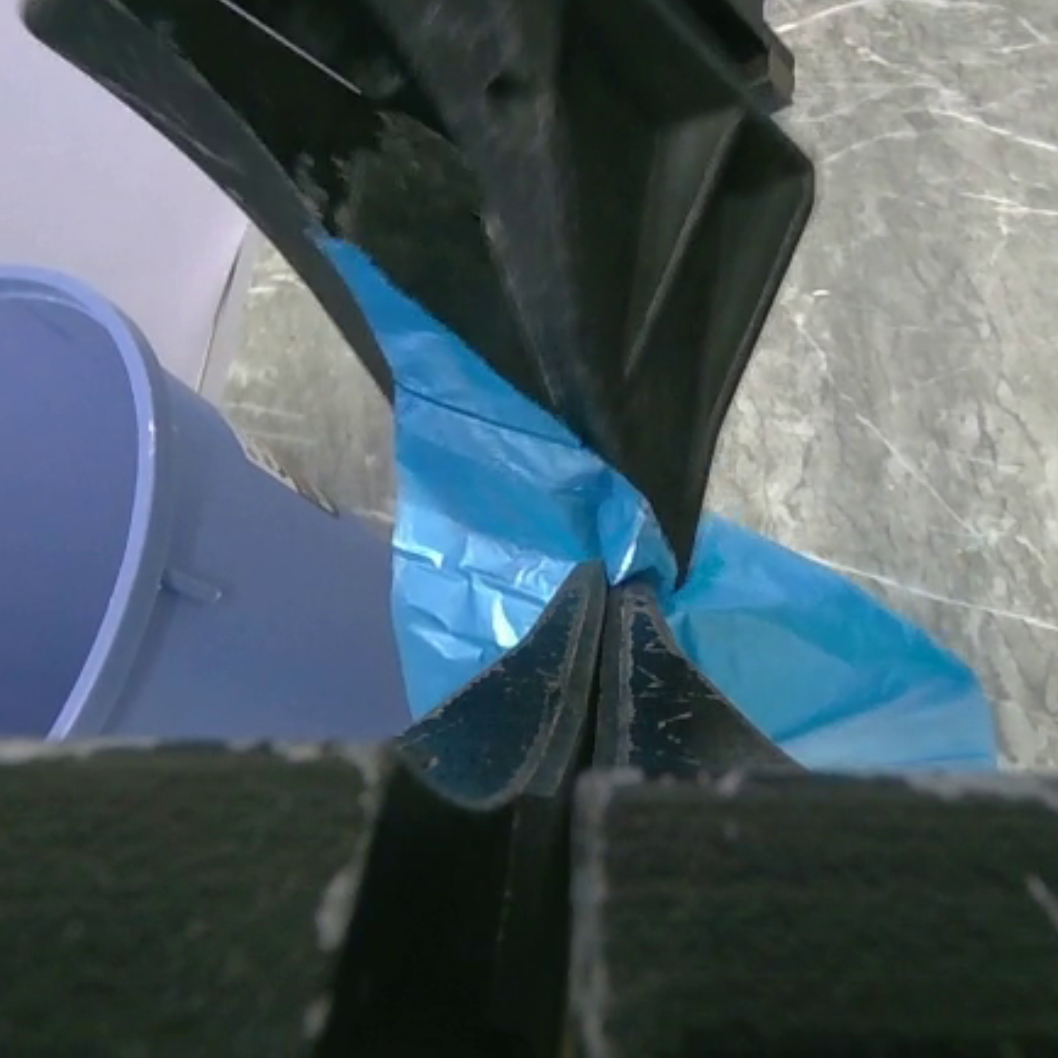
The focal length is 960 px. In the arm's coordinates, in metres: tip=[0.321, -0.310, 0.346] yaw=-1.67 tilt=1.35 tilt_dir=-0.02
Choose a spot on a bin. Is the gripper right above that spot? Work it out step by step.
Bin: at (23, 522)
Going straight down, the gripper lands at: (897, 826)
Offset right in the picture ≈ -0.345 m
Offset up in the picture ≈ 0.117 m
Picture right, in the arm's axes = (cos(yaw), sin(yaw)) = (cos(-1.67), sin(-1.67)) = (-0.099, -0.995)
Picture up, in the arm's axes = (-sin(yaw), cos(yaw)) = (0.995, -0.099)
Move = offset right × picture right + offset up × picture up = -0.345 × (-0.099, -0.995) + 0.117 × (0.995, -0.099) = (0.151, 0.332) m
New position = tip + move = (0.321, -0.310) + (0.151, 0.332) = (0.472, 0.022) m
Length of the move = √(0.151² + 0.332²) = 0.365 m
Lined up (within 0.02 m)? 0.365 ≥ 0.02, so no
